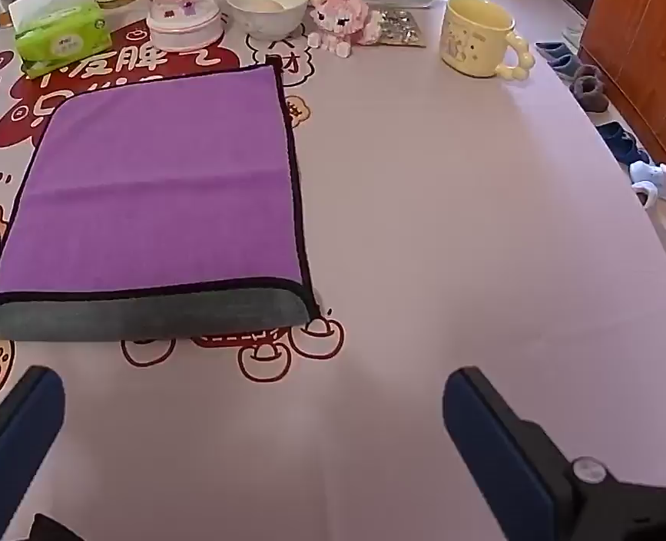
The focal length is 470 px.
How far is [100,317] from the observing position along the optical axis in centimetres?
34.0

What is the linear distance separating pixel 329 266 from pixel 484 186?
0.639 feet

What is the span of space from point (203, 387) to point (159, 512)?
10.1 cm

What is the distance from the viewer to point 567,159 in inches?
20.02

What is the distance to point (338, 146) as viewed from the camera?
48.3 cm

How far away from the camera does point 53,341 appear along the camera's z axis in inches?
13.25

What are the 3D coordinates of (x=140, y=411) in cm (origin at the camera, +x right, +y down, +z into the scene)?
(-14.0, 10.9, 31.9)

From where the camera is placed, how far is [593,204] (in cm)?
47.3

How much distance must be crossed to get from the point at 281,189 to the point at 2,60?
0.54m

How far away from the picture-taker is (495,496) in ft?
0.31

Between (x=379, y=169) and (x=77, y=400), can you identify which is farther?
(x=379, y=169)

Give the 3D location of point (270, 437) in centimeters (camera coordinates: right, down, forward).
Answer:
(-4.2, 12.1, 32.2)

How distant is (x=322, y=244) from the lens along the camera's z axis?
415mm

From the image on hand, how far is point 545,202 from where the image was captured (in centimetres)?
46.7

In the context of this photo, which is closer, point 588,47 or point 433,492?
point 433,492

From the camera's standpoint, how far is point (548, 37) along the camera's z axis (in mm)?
2177

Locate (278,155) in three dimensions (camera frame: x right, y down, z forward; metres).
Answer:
(-0.054, -0.117, 0.463)

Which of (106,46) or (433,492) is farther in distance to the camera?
(106,46)

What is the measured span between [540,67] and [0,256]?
747 mm

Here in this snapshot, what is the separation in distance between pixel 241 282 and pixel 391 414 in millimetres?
154

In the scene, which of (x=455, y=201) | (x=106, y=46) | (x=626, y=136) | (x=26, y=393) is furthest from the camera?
(x=626, y=136)

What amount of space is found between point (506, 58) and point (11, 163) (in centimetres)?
64.8

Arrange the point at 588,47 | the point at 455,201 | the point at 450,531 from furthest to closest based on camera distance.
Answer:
the point at 588,47 > the point at 455,201 > the point at 450,531
